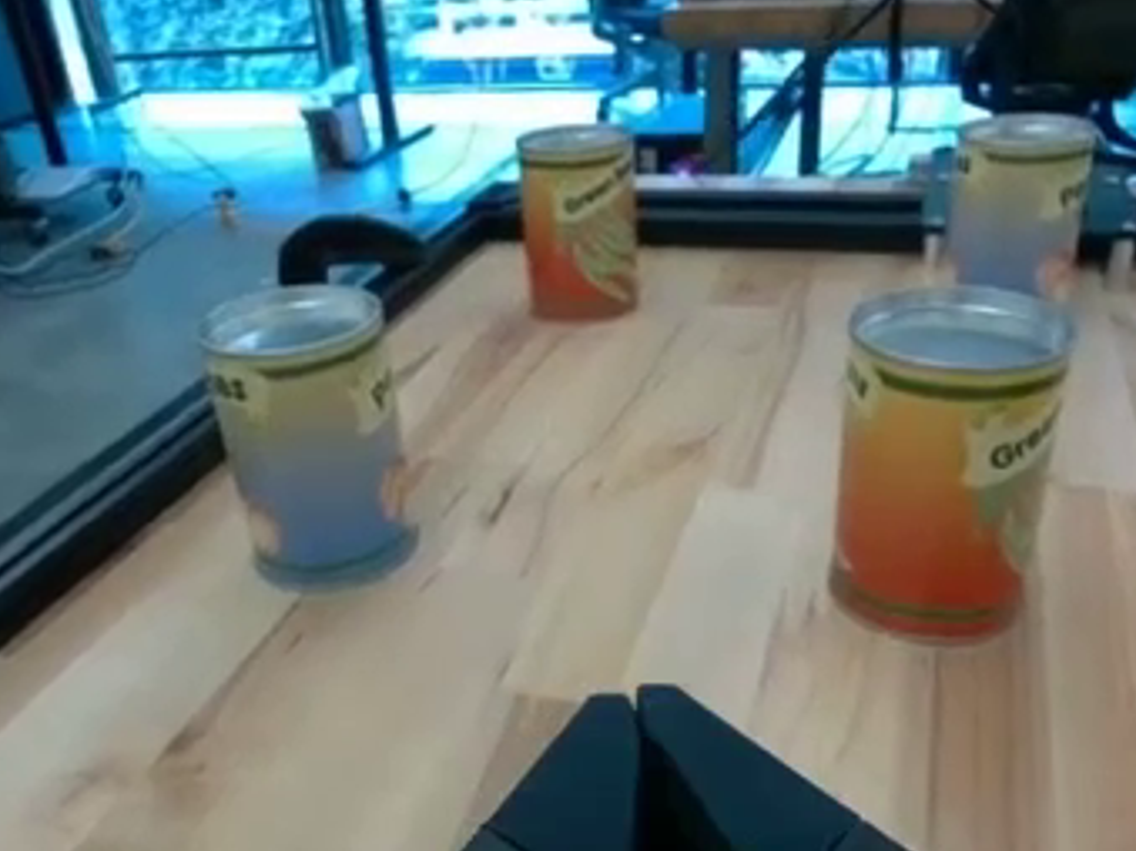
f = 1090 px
Tell me the actual length of the can at column 960, row 350.
Answer:
11.4 cm
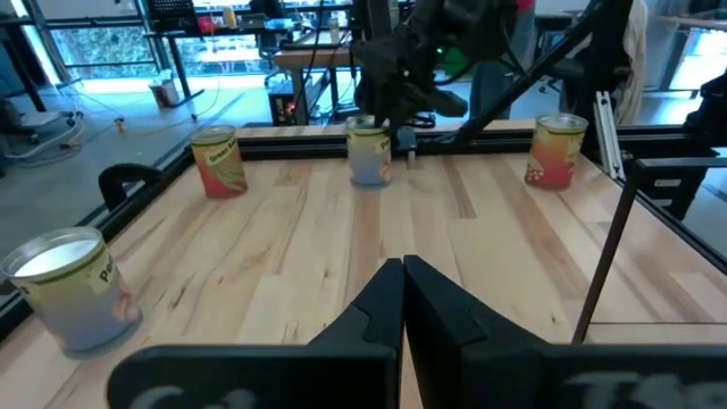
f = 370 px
Tell me the actual length of the bluish can at column 369, row 142.
Answer:
11.2 cm
